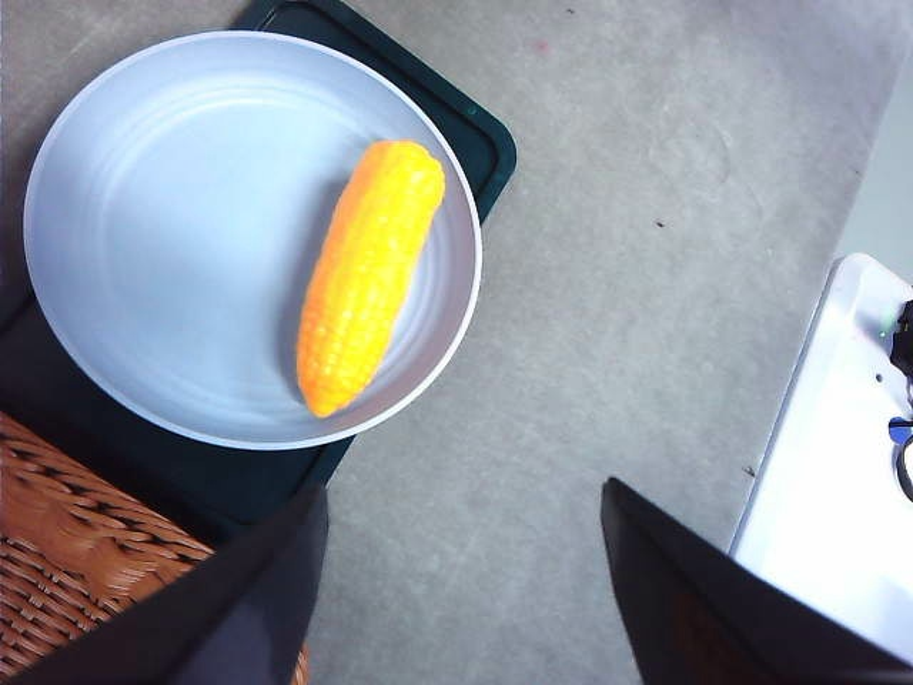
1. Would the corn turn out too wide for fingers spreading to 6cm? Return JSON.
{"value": false}
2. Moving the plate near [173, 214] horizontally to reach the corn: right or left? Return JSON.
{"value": "right"}
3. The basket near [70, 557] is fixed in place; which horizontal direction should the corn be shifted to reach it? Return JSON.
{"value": "left"}
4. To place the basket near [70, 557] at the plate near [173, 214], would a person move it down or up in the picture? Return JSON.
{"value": "up"}
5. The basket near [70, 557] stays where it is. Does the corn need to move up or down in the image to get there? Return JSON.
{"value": "down"}
